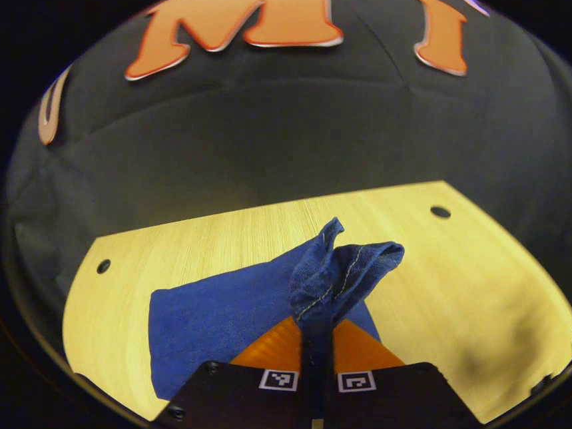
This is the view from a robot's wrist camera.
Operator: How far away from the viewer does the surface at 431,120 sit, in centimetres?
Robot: From the lens, the surface at 431,120 is about 33.6 centimetres away.
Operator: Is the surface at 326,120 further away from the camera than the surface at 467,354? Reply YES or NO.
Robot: YES.
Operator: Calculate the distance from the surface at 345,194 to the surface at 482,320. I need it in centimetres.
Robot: The 3D distance between the surface at 345,194 and the surface at 482,320 comes to 38.7 centimetres.
